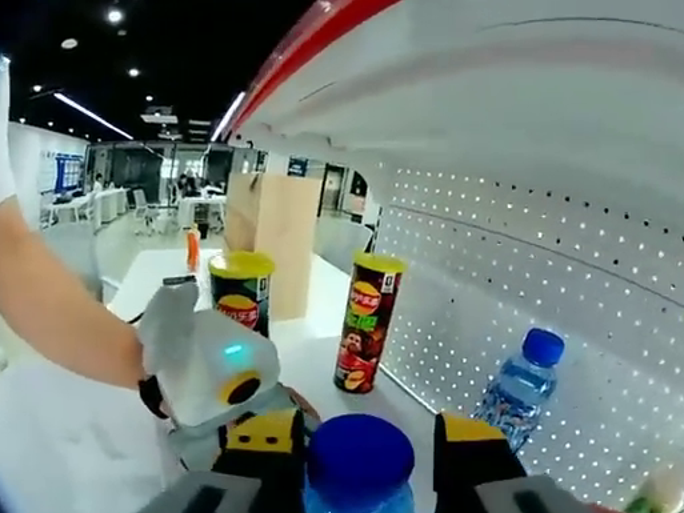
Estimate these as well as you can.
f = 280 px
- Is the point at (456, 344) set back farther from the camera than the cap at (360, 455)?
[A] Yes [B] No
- [A] Yes
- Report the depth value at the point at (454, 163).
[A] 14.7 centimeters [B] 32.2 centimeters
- [B] 32.2 centimeters
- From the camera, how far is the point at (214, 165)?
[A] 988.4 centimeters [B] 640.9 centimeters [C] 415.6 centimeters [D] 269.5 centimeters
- [B] 640.9 centimeters
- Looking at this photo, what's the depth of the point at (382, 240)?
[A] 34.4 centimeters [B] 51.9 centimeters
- [B] 51.9 centimeters
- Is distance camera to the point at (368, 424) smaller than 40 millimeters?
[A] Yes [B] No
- [B] No
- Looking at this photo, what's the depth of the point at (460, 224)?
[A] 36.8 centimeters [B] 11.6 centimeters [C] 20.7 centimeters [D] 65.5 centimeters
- [A] 36.8 centimeters
